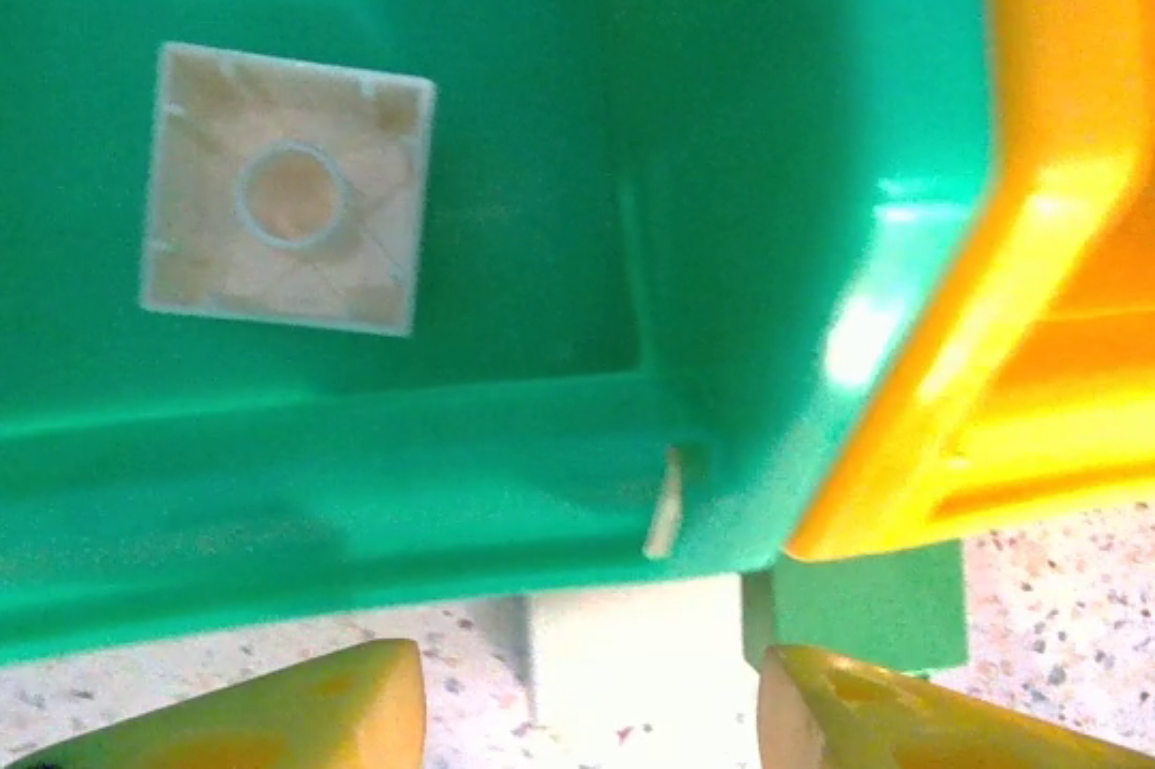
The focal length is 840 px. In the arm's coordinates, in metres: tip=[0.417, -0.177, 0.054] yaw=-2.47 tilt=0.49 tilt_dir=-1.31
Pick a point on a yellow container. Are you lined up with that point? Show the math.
Yellow container: at (1081, 367)
Spot straight below the gripper: (539, 591)
Offset right in the picture ≈ 0.056 m
Offset up in the picture ≈ 0.036 m
Picture right, in the arm's axes = (cos(yaw), sin(yaw)) = (cos(-2.47), sin(-2.47)) = (-0.783, -0.622)
Picture up, in the arm's axes = (-sin(yaw), cos(yaw)) = (0.622, -0.783)
Move = offset right × picture right + offset up × picture up = 0.056 × (-0.783, -0.622) + 0.036 × (0.622, -0.783) = (-0.021, -0.063) m
Goal = tip + move = (0.417, -0.177) + (-0.021, -0.063) = (0.396, -0.240) m
Length of the move = √((-0.021)² + (-0.063)²) = 0.066 m
Lined up (within 0.02 m)? 0.066 ≥ 0.02, so no
